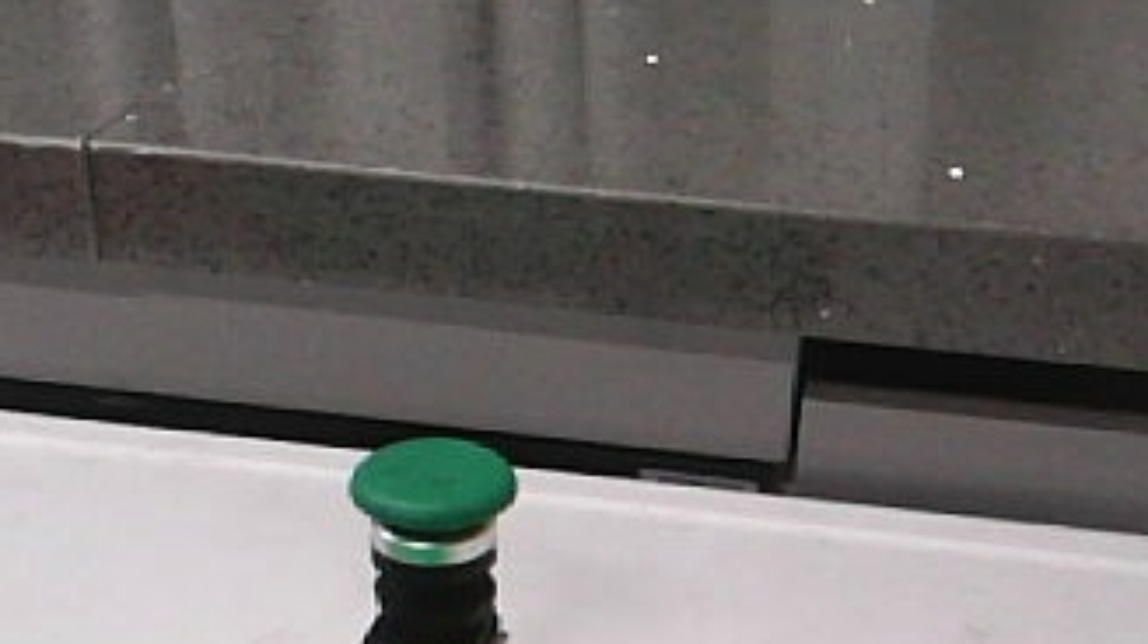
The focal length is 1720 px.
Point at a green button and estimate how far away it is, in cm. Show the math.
Pixel: (435, 488)
Endpoints: (351, 486), (516, 486)
Size in the image = 516 - 351 = 165 px
Real size ≈ 3.7 cm
Depth = focal length * real size / size in the image = 1720 * 3.7 / 165 = 38.6 cm
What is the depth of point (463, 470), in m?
0.399
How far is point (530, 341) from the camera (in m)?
0.552
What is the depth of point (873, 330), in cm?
51.2
